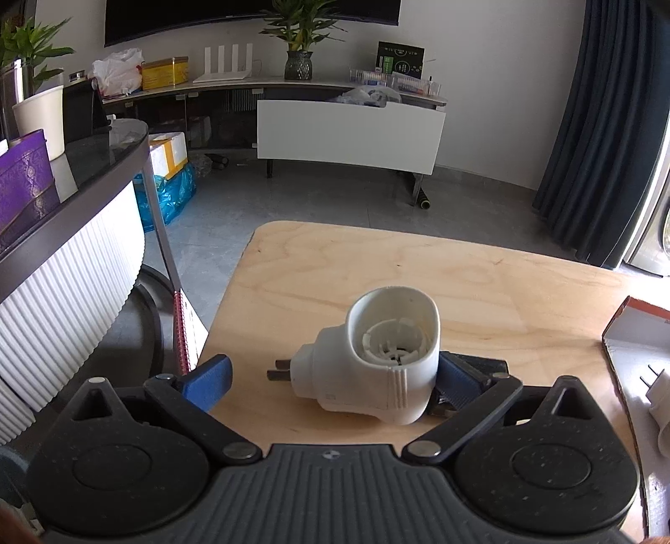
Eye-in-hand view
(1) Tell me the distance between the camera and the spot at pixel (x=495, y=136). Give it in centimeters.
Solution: Roughly 124.4 cm
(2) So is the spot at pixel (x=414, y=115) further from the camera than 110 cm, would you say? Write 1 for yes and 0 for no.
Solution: 0
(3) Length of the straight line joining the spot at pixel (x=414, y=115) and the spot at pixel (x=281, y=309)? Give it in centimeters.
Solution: Roughly 88.2 cm
